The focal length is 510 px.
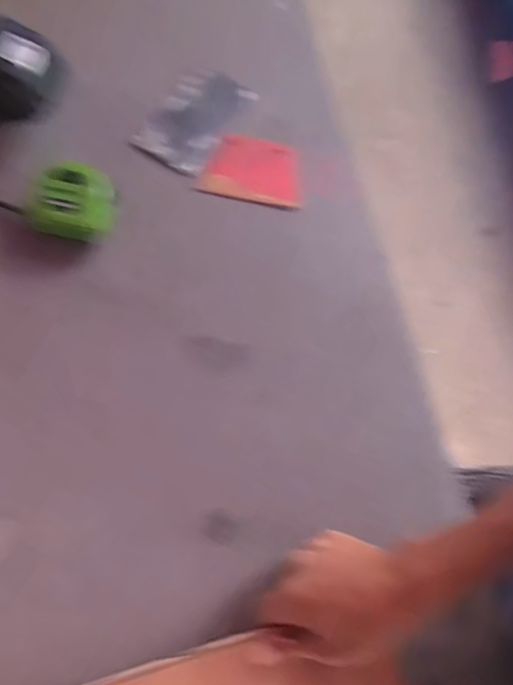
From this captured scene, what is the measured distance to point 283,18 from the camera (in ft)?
2.272

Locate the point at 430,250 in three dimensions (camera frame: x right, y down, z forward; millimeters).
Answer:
(510, -268, 1484)

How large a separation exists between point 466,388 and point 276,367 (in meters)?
1.086

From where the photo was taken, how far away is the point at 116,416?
0.508 metres

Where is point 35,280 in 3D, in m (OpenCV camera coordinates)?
(-0.225, -0.063, 0.518)

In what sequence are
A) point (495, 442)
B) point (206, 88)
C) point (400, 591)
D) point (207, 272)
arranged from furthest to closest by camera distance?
point (495, 442) > point (206, 88) > point (207, 272) > point (400, 591)

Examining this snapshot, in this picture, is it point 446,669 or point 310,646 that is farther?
point 446,669

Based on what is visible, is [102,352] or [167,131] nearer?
[102,352]

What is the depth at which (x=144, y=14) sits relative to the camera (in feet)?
2.117

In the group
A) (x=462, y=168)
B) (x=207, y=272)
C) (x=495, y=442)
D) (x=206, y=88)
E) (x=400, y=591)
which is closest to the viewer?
(x=400, y=591)

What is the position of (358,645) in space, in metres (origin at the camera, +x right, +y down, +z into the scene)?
(0.076, 0.224, 0.376)

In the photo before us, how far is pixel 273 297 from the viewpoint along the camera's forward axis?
54.1 cm

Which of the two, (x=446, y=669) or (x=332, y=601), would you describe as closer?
(x=332, y=601)

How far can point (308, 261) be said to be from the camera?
0.552 metres

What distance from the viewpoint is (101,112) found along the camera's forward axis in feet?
1.868

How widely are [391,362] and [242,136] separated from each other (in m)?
0.309

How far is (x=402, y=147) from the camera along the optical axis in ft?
4.986

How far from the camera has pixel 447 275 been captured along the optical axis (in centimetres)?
147.3

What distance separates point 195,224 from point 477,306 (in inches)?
45.32

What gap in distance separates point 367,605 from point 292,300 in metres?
0.295

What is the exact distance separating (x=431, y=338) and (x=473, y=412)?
0.235m

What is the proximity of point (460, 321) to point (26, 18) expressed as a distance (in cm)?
123.2

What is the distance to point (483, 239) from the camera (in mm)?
1520
